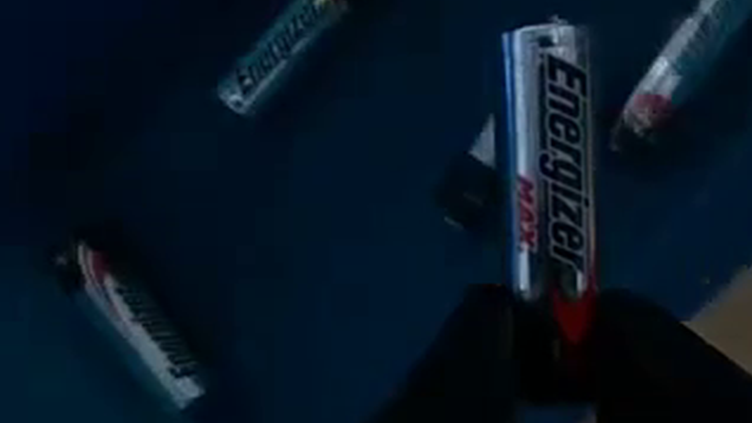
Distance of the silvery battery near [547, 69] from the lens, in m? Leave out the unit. 0.094
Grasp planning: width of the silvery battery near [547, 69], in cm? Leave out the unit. 1.1
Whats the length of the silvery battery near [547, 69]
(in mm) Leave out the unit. 37
